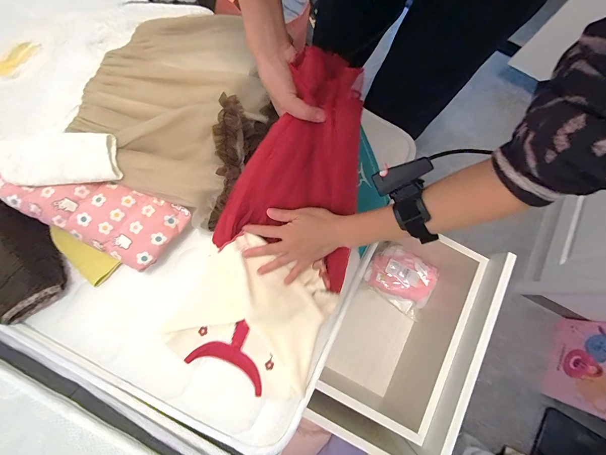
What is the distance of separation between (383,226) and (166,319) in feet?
1.28

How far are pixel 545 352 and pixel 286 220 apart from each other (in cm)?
110.0

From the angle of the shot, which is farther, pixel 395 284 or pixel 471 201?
pixel 395 284

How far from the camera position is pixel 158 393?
1.488ft

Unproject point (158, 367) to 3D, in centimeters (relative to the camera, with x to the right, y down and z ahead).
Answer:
(-23.6, 22.8, 46.2)

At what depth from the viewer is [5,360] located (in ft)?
1.36

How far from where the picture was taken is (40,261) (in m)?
0.45

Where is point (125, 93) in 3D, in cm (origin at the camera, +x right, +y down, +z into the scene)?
(-28.4, -21.4, 45.4)

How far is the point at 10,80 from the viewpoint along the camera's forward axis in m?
0.48

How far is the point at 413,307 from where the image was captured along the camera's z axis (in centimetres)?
85.2

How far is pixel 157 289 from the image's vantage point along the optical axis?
49.6cm

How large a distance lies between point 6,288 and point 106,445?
0.924 ft

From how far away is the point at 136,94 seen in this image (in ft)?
1.49

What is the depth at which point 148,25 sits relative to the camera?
0.51 m

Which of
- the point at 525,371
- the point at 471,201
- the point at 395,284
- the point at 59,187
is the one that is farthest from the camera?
the point at 525,371

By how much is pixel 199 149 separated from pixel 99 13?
0.35 meters

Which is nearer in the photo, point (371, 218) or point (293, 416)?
point (371, 218)

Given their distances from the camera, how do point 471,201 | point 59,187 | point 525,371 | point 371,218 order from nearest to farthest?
point 471,201 → point 371,218 → point 59,187 → point 525,371

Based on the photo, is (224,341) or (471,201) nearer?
(471,201)

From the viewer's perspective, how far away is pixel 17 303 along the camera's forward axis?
1.418 ft

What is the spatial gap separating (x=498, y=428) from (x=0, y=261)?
4.311ft

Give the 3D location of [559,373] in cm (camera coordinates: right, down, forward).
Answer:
(82.8, 47.1, 91.4)

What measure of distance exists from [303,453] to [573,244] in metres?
0.98
